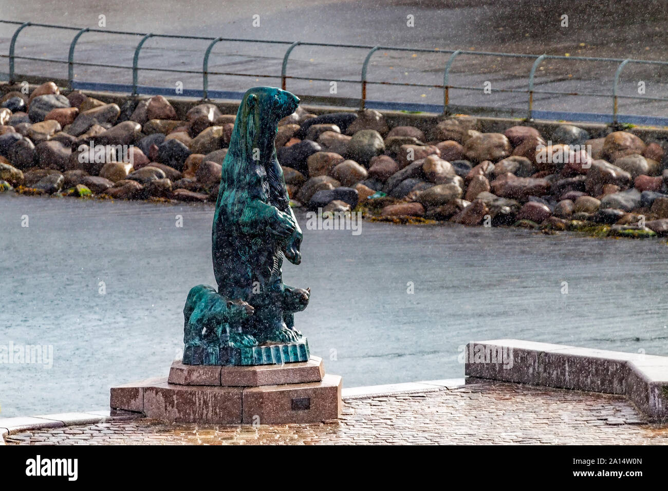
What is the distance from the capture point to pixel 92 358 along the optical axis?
11.2m

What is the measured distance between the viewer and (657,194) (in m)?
19.9

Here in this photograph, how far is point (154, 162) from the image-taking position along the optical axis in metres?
24.9

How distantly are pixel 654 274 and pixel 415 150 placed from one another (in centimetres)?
823

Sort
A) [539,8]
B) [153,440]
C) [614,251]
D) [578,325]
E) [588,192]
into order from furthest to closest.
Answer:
[539,8] → [588,192] → [614,251] → [578,325] → [153,440]

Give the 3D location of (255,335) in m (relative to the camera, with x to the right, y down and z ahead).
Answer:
(-0.53, 0.61, 8.31)

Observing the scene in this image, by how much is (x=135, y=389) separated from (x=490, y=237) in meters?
11.2

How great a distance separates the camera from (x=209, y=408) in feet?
26.3

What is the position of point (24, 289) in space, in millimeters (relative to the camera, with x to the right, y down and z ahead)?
(-3613, 520, 14336)

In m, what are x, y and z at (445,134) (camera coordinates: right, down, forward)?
(2.15, -2.14, 23.64)

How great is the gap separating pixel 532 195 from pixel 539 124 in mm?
2743

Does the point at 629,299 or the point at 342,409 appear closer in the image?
the point at 342,409

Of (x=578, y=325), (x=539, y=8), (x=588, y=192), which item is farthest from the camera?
(x=539, y=8)

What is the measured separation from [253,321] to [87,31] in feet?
67.9

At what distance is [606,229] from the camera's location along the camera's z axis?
19281 millimetres

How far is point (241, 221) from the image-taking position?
322 inches

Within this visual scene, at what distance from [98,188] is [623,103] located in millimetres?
15241

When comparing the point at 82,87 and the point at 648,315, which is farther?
the point at 82,87

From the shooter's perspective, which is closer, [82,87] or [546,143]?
[546,143]

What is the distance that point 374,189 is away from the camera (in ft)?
73.9

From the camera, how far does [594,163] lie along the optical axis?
21047 mm

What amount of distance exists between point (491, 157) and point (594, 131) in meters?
1.99

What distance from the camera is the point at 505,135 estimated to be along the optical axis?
23.0 metres
